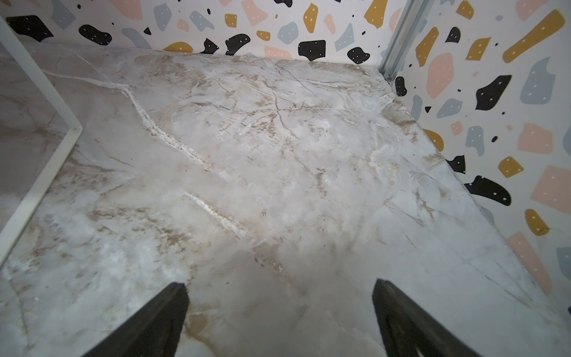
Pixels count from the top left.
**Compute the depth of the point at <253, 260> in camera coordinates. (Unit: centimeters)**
About 15.5 centimeters

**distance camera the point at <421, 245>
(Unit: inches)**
About 7.0 inches

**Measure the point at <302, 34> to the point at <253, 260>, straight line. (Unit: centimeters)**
About 38.3 centimeters

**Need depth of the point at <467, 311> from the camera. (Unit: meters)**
About 0.149 meters

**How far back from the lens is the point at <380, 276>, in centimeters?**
About 15.8 centimeters

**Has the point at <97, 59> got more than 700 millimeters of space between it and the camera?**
No

